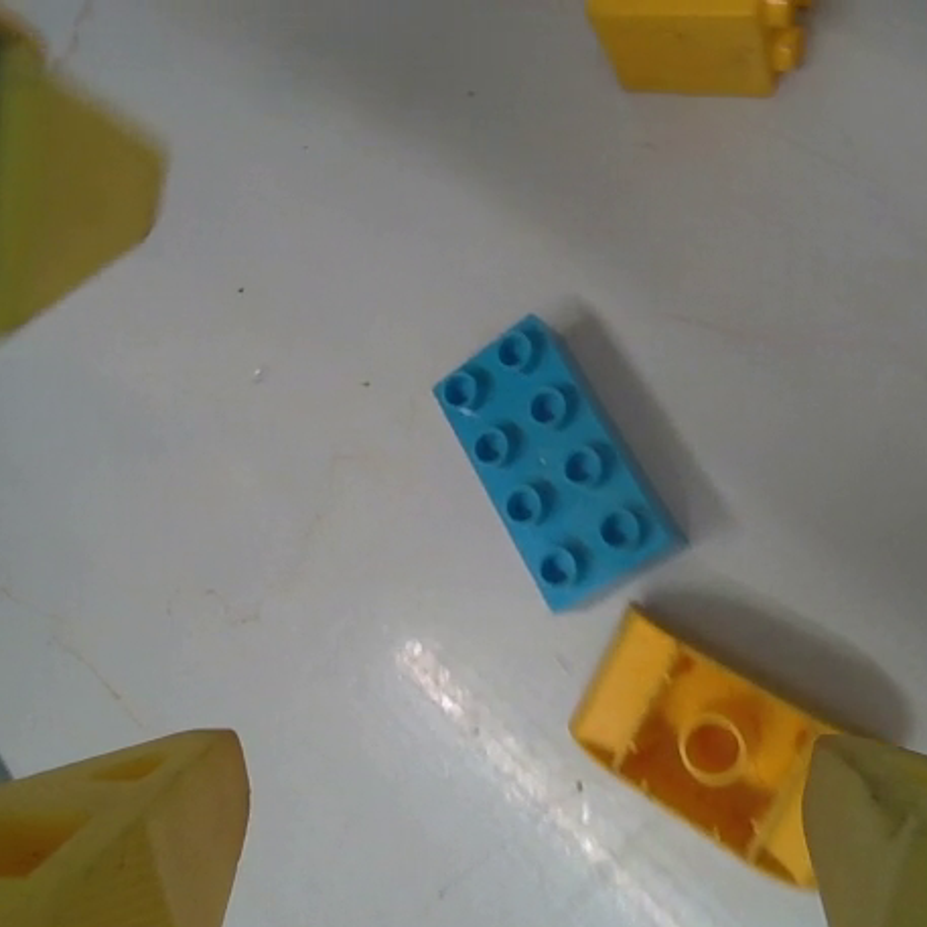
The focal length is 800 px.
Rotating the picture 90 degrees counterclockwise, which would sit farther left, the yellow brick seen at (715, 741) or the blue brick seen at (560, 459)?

The blue brick

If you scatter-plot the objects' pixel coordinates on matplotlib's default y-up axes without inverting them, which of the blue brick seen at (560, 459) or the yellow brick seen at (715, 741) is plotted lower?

The blue brick

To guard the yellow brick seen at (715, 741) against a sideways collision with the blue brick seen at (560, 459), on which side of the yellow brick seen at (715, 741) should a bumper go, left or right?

Left

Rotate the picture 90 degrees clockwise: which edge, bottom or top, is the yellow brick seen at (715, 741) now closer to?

Bottom

